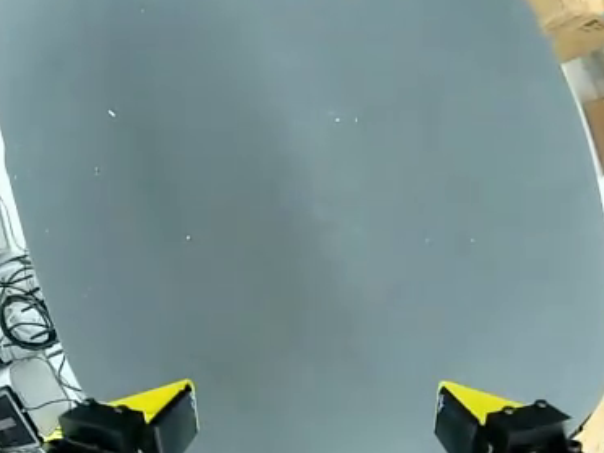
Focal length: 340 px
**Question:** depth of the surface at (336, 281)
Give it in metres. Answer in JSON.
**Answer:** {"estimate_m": 0.295}

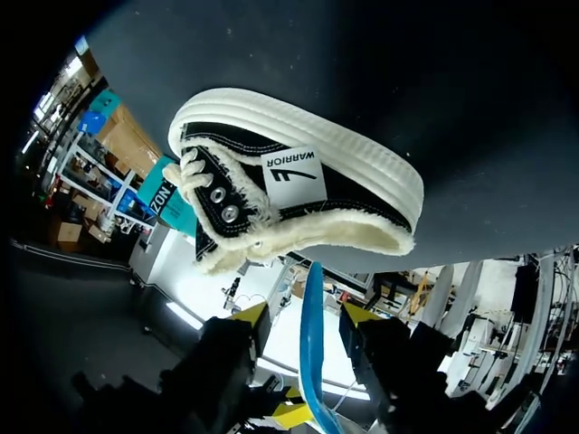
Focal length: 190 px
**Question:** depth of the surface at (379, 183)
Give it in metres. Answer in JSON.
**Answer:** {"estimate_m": 0.104}

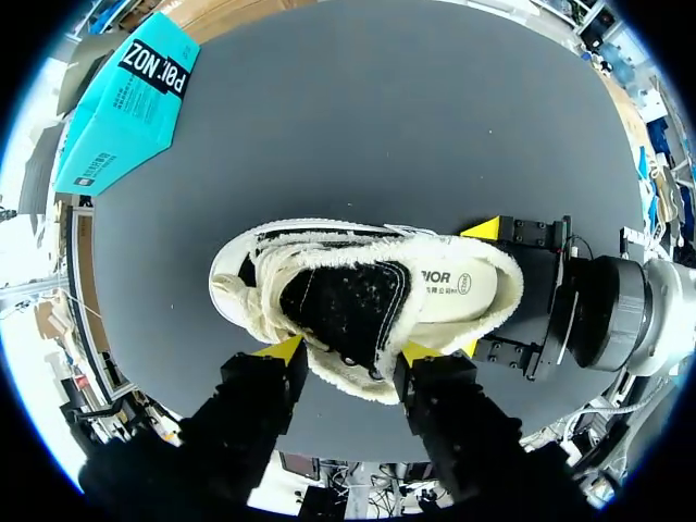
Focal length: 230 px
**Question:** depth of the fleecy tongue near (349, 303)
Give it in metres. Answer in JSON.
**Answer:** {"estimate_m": 0.105}

